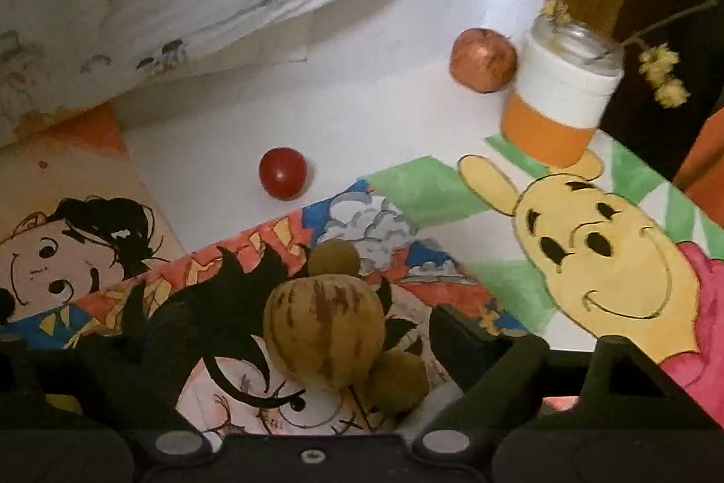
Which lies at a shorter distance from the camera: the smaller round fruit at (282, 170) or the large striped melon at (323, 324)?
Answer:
the large striped melon
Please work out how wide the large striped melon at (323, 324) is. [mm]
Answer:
around 48 mm
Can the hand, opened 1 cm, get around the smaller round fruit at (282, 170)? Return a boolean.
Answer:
false
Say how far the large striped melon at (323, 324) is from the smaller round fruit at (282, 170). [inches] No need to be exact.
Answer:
around 5 in
